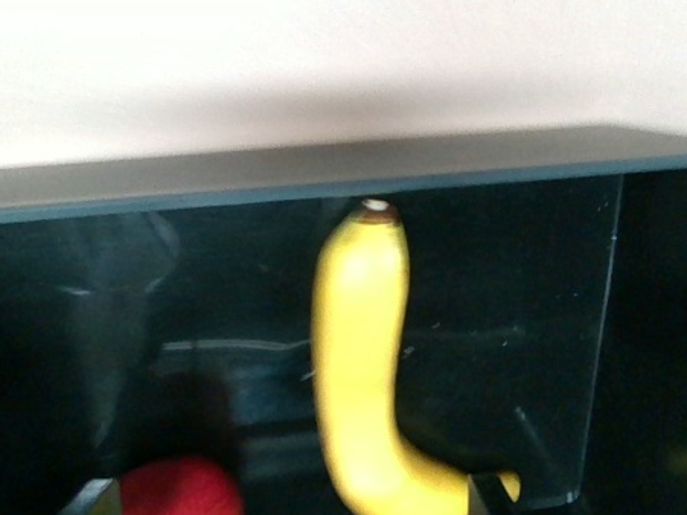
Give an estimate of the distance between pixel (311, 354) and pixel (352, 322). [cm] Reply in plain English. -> That's roughly 5.2 centimeters.
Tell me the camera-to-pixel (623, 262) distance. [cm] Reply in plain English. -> The camera is 28.6 centimeters from pixel (623, 262).
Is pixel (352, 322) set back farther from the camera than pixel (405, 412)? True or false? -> false
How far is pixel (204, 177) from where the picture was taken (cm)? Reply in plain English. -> Maybe 25.6 centimeters.
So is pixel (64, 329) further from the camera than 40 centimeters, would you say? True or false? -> false
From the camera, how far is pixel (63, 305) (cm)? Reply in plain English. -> The depth is 26.8 centimeters.
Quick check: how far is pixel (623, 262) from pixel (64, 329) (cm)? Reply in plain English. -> approx 26.8 centimeters
